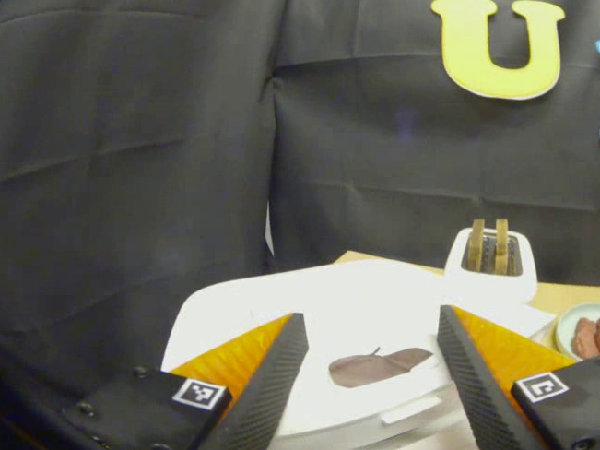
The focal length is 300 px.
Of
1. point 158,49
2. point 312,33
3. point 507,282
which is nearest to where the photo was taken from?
point 507,282

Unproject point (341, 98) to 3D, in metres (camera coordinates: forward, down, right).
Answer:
(0.736, -0.396, 0.104)

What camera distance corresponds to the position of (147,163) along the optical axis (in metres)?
0.669

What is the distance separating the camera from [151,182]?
694 millimetres

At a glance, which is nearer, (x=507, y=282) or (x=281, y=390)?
(x=281, y=390)

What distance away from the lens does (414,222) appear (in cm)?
73.0

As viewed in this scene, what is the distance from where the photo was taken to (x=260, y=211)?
3.241ft

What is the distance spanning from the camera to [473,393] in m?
0.076

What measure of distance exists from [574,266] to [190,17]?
127.4 cm

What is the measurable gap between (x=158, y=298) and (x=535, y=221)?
1033 millimetres

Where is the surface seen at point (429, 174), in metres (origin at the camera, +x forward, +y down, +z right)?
(0.663, -0.137, 0.316)

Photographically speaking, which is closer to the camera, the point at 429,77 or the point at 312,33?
the point at 429,77

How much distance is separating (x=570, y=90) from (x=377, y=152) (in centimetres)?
53.2

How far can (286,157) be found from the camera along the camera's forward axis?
0.911 m

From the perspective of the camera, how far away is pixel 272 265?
3.619 feet

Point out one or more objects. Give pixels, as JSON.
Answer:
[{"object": "toaster", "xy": [491, 263]}, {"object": "white rice cooker", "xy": [344, 295]}]

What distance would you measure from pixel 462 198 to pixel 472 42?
44.6 cm

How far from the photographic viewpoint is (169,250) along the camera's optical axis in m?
0.780
